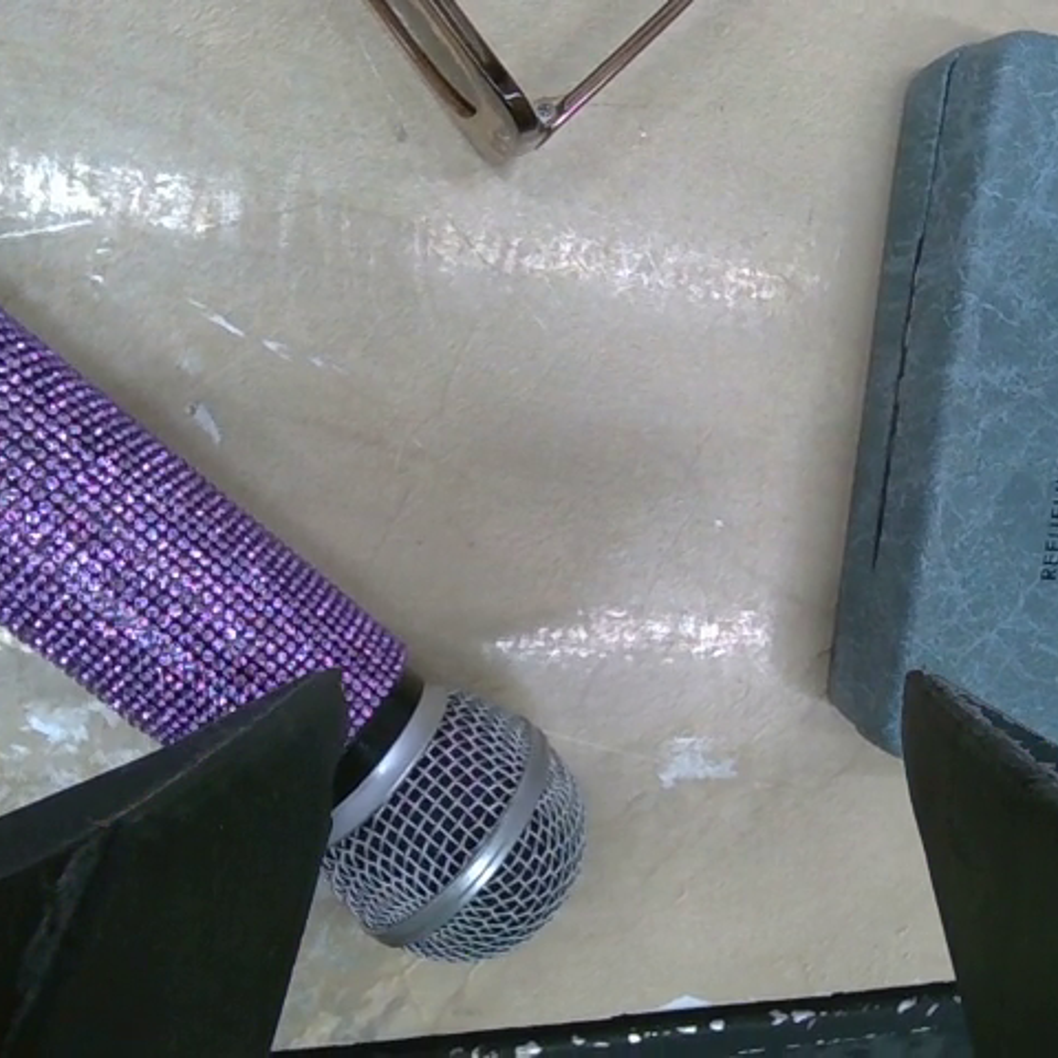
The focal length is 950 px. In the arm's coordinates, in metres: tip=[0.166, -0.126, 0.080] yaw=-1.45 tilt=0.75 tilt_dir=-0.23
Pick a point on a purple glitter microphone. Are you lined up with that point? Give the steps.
Purple glitter microphone: at (9, 474)
Going straight down, the gripper lands at: (539, 598)
Gap right in the picture: about -0.091 m
Gap up in the picture: about 0.033 m
Picture right, in the arm's axes = (cos(yaw), sin(yaw)) = (cos(-1.45), sin(-1.45)) = (0.121, -0.993)
Picture up, in the arm's axes = (-sin(yaw), cos(yaw)) = (0.993, 0.121)
Move = gap right * picture right + gap up * picture up = -0.091 * (0.121, -0.993) + 0.033 * (0.993, 0.121) = (0.022, 0.094) m
Target = tip + move = (0.166, -0.126) + (0.022, 0.094) = (0.188, -0.032) m
Length of the move = sqrt(0.022^2 + 0.094^2) = 0.097 m
Lined up (within 0.02 m)? 0.097 >= 0.02, so no
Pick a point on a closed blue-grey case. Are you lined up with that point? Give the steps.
Closed blue-grey case: at (1037, 386)
Going straight down, the gripper lands at: (539, 598)
Gap right in the picture: about 0.105 m
Gap up in the picture: about 0.049 m
Picture right, in the arm's axes = (cos(yaw), sin(yaw)) = (cos(-1.45), sin(-1.45)) = (0.121, -0.993)
Picture up, in the arm's axes = (-sin(yaw), cos(yaw)) = (0.993, 0.121)
Move = gap right * picture right + gap up * picture up = 0.105 * (0.121, -0.993) + 0.049 * (0.993, 0.121) = (0.061, -0.098) m
Target = tip + move = (0.166, -0.126) + (0.061, -0.098) = (0.227, -0.224) m
Length of the move = sqrt(0.061^2 + (-0.098)^2) = 0.115 m
Lined up (within 0.02 m)? 0.115 >= 0.02, so no
